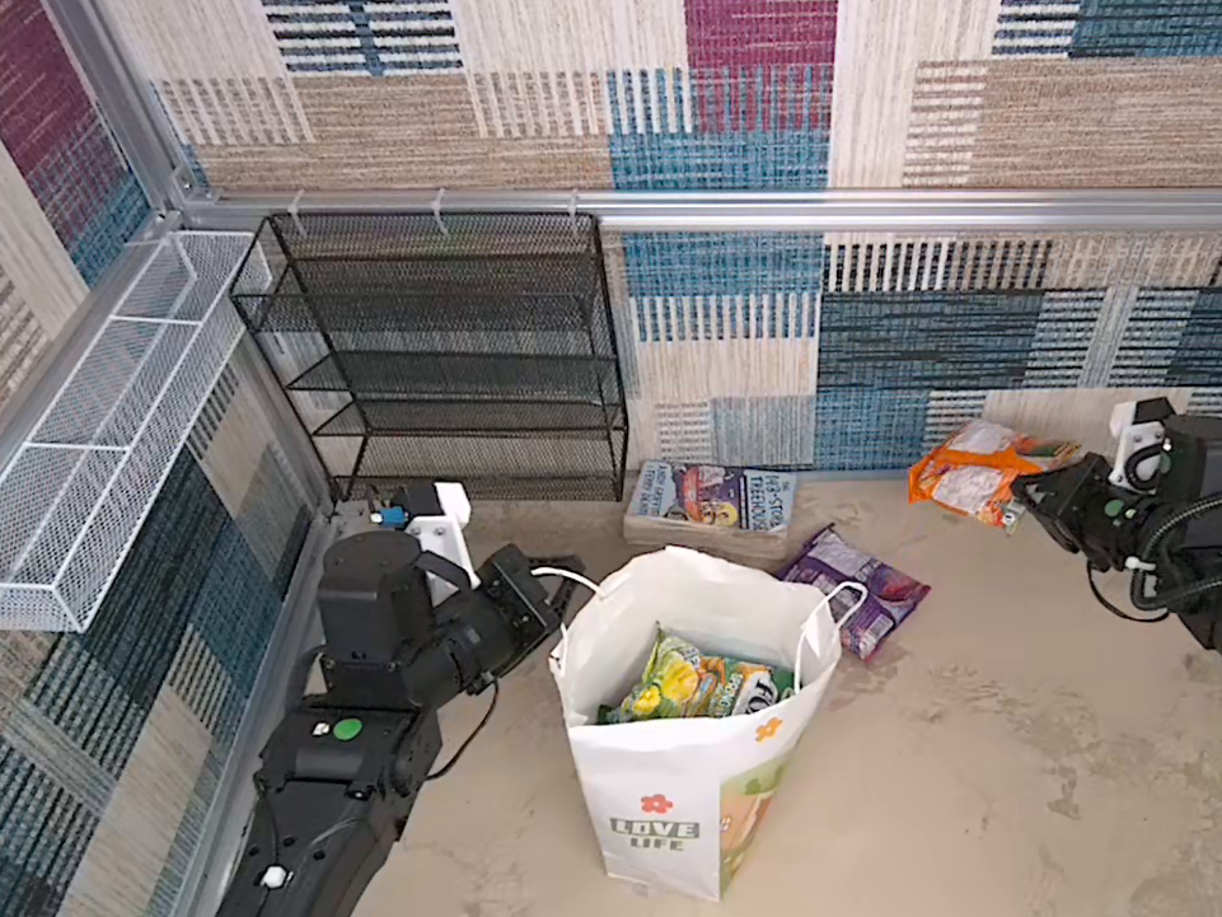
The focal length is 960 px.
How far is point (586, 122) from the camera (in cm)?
91.9
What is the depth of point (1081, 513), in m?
0.813
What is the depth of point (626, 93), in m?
0.898
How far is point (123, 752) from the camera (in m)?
0.867
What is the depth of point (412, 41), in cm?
85.2
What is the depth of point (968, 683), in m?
1.049
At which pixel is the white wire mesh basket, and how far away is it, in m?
(148, 359), 0.861 m
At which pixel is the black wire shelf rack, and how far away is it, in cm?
(388, 319), 107.6 cm
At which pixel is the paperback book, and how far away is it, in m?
(725, 497), 1.193 m
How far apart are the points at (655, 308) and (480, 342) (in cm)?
21.0
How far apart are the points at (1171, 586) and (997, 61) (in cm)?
52.1
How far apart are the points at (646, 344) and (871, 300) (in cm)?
26.5
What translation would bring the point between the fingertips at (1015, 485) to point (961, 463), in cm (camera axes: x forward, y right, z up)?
5.9, -3.7, 2.7
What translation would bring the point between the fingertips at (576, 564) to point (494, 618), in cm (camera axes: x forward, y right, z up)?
-10.1, -3.9, -3.8
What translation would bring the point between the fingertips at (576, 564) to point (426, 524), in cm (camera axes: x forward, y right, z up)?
-7.7, -9.3, 2.8
